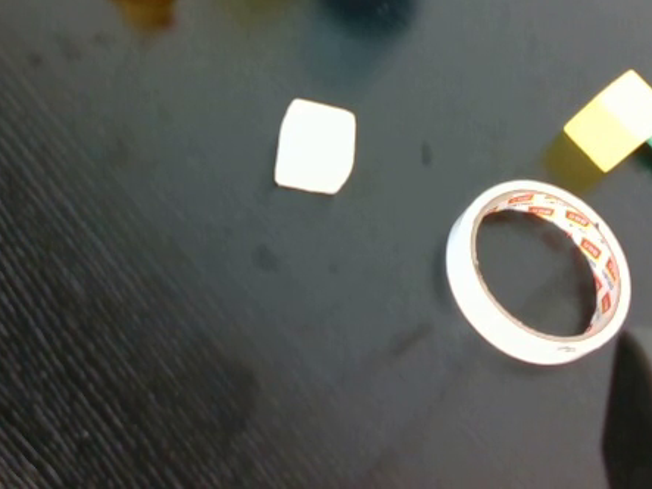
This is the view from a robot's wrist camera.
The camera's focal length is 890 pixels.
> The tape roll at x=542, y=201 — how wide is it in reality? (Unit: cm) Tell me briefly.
A gripper closing on the tape roll at x=542, y=201 needs an opening of about 9.1 cm.
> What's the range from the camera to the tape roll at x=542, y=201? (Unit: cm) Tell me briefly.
The tape roll at x=542, y=201 is at a depth of 47.9 cm.
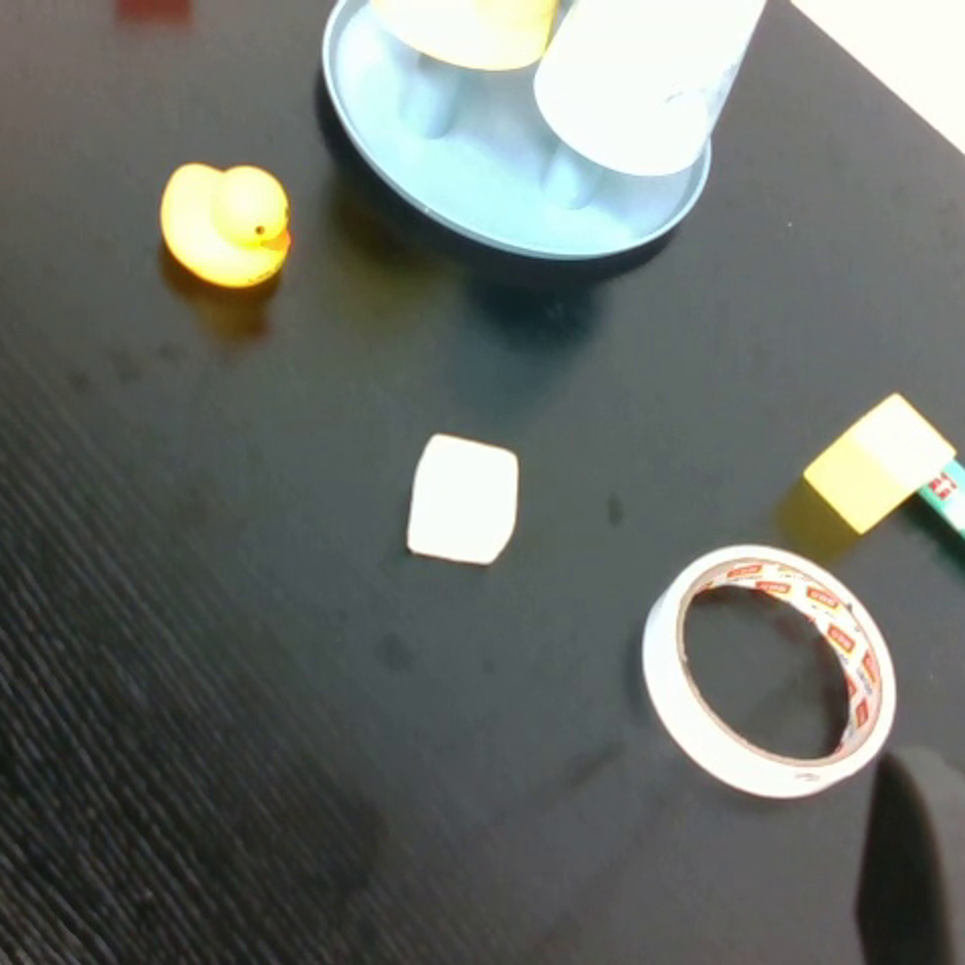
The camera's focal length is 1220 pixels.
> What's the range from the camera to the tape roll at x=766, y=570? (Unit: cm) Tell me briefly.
The tape roll at x=766, y=570 is at a depth of 47.8 cm.
